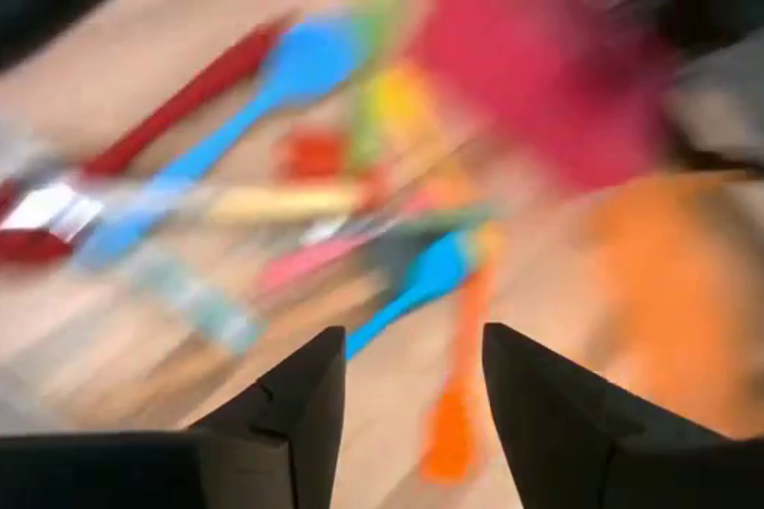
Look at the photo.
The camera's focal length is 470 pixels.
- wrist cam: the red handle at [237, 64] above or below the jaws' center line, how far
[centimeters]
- 7.7 centimetres up
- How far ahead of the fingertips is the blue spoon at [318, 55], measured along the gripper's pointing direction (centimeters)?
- about 31.9 centimetres
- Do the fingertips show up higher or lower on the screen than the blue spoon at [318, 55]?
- lower
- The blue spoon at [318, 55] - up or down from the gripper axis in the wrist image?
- up
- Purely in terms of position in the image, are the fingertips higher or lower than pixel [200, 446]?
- higher
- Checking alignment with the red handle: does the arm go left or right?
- left
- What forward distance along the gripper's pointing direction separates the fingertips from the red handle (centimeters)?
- about 28.3 centimetres
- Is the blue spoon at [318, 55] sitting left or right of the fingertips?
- left
